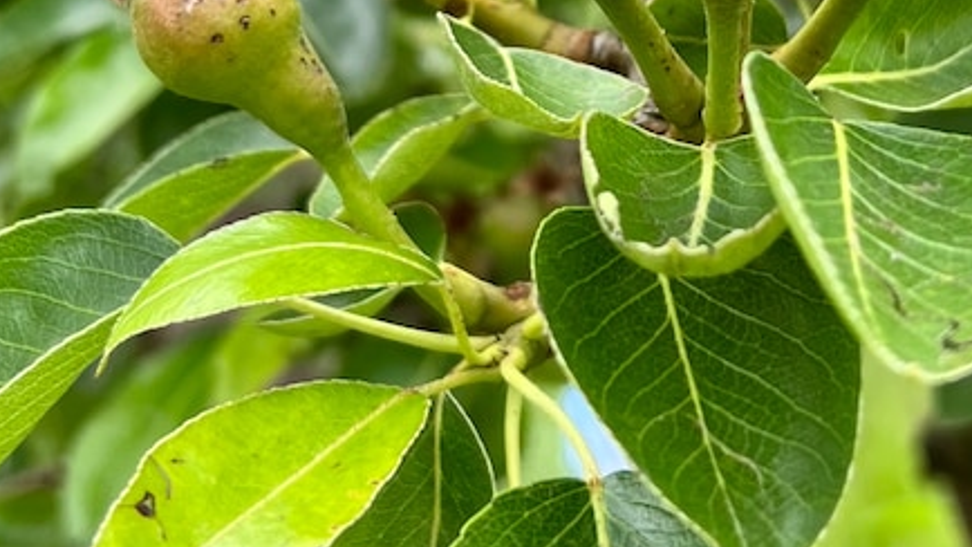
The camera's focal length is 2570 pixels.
[request] The green leaf seen at (265, 270) to the spot at pixel (809, 348), how far? Report lengths in mm.
[reply] 52 mm.
[request] Find the depth of the spot at pixel (706, 328). Report lengths in mm.
[reply] 247 mm.
[request] Need depth of the green leaf seen at (265, 270) from the camera. Report lengths in mm.
[reply] 241 mm.
[request] Tell me if the spot at pixel (643, 321) is nearer to the camera than 370 mm.
[reply] Yes.
[request] Calculate the distance from the spot at pixel (643, 321) to the spot at pixel (706, 328). Report lengths in mm.
[reply] 6 mm.
[request] What's the distance from my viewpoint to the spot at pixel (809, 348)? Report lengths in mm.
[reply] 245 mm.
